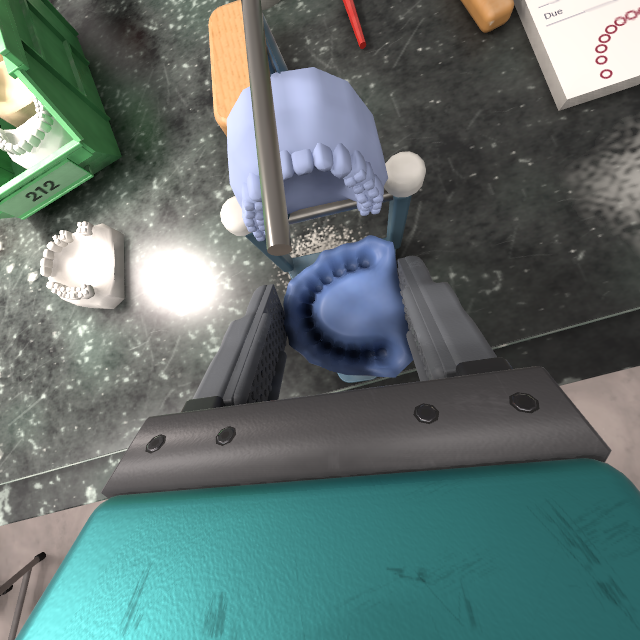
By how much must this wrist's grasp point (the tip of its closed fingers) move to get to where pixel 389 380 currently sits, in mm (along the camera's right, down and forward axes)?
(36, 53, 41)

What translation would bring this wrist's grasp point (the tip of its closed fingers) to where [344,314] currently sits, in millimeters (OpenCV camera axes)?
(2, 10, -6)

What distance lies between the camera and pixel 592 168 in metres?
0.182

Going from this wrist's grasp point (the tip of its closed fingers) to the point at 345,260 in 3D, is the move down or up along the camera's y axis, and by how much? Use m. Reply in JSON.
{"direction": "up", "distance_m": 0.019}

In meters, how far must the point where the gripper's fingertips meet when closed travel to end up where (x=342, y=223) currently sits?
0.078

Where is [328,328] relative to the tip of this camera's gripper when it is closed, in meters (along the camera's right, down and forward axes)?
(-0.006, 0.017, -0.005)

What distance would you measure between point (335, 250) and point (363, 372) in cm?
6.4

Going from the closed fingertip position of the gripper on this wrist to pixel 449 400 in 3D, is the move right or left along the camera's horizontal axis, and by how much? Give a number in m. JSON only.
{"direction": "right", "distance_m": 0.016}

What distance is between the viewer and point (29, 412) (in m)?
0.238

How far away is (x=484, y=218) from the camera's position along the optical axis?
19.0cm

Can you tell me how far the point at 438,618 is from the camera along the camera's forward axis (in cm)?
3.5

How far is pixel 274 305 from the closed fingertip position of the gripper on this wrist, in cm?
3.3

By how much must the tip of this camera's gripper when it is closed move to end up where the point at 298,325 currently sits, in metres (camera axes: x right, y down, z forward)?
(-0.021, 0.016, 0.002)

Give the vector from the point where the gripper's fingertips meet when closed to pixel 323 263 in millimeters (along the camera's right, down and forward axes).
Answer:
(-8, -17, 2)

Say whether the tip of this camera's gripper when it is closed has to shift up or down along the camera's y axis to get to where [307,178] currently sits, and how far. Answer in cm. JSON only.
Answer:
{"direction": "up", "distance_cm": 3.4}

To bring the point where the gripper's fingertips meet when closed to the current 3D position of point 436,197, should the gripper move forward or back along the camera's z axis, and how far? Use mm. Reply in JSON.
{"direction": "forward", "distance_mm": 45}

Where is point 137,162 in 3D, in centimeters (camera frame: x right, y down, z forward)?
(-15.3, -13.2, 24.8)

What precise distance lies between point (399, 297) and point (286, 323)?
5.8 centimetres

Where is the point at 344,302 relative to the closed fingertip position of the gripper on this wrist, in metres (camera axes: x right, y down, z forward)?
(0.002, 0.004, -0.006)

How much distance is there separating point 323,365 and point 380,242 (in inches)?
2.70
